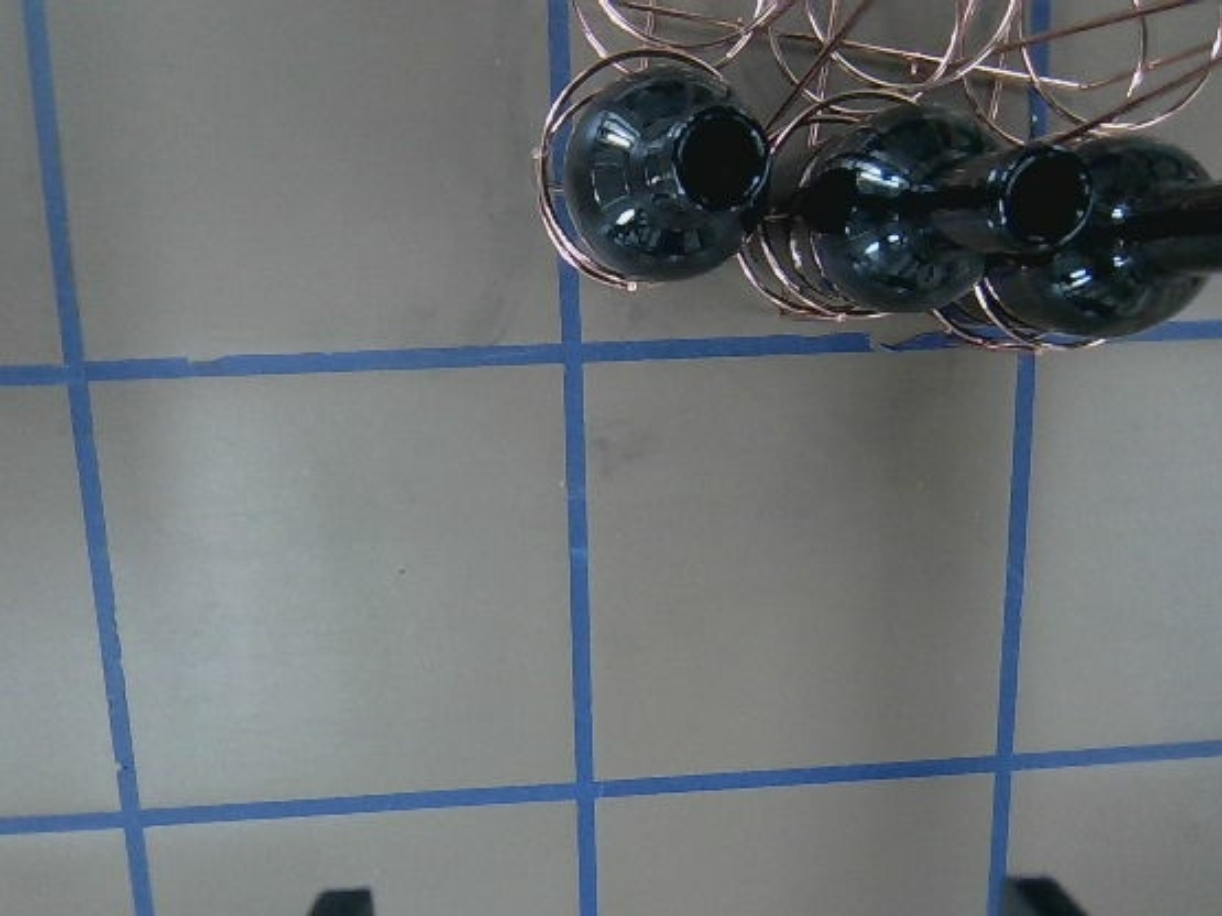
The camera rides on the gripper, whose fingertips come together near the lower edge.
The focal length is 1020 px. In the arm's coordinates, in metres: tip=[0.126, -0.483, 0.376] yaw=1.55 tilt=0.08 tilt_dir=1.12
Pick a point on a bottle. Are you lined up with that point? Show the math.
Bottle: pixel (666, 155)
Where the gripper would land: (572, 534)
Error right in the image ≈ 0.019 m
Error up in the image ≈ 0.139 m
Image right, in the arm's axes = (cos(yaw), sin(yaw)) = (cos(1.55), sin(1.55)) = (0.021, 1.000)
Image up, in the arm's axes = (-sin(yaw), cos(yaw)) = (-1.000, 0.021)
Move = error right · image right + error up · image up = 0.019 · (0.021, 1.000) + 0.139 · (-1.000, 0.021) = (-0.139, 0.022) m
Target = tip + move = (0.126, -0.483) + (-0.139, 0.022) = (-0.013, -0.461) m
Distance to move = √((-0.139)² + 0.022²) = 0.141 m
Lined up (within 0.02 m)? 0.141 ≥ 0.02, so no
